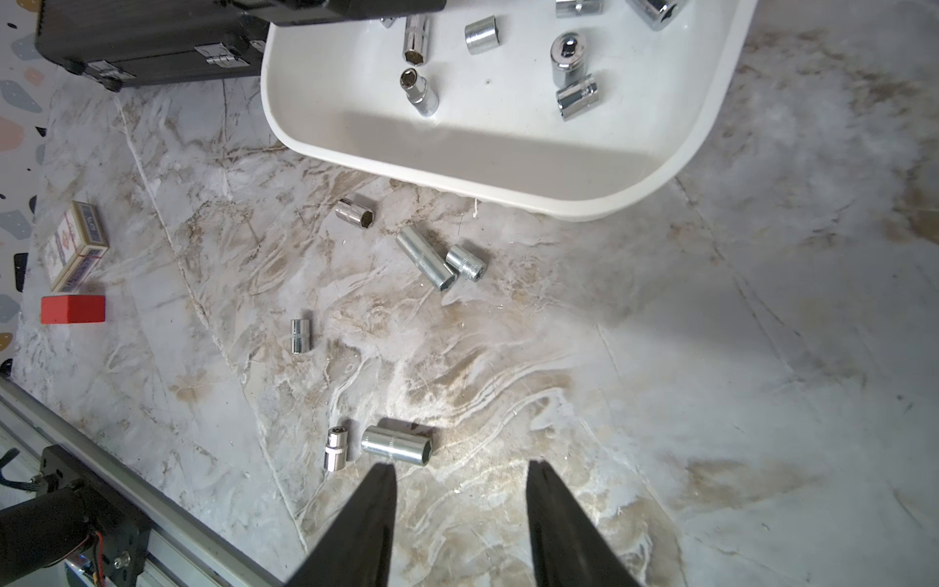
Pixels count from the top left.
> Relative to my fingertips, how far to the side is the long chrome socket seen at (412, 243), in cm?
From here, 3.6 cm left.
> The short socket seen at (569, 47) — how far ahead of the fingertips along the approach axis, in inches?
Around 6.4 in forward.
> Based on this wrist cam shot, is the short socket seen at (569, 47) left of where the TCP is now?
No
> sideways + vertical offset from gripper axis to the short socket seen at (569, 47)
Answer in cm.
It's 5.8 cm right and 12.0 cm up.
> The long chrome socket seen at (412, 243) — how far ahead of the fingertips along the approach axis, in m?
Estimated 0.150 m.
